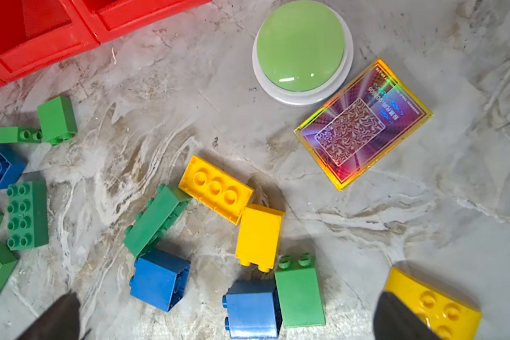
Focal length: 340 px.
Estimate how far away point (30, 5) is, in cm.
39.2
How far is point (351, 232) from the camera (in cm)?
27.7
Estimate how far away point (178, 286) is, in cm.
30.1
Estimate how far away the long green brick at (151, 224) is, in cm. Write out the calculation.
True span ≈ 6.7 cm
Endpoints: (131, 252), (179, 188)
Span in the image = sqrt((179 - 131)^2 + (252 - 188)^2) = 80 px
Distance = focal length * true span / span in the image = 340 * 6.7 / 80 = 28.5 cm
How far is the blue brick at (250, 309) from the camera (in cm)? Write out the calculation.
True span ≈ 4.1 cm
Endpoints: (227, 310), (279, 308)
Span in the image = sqrt((279 - 227)^2 + (310 - 308)^2) = 52 px
Distance = focal length * true span / span in the image = 340 * 4.1 / 52 = 26.8 cm
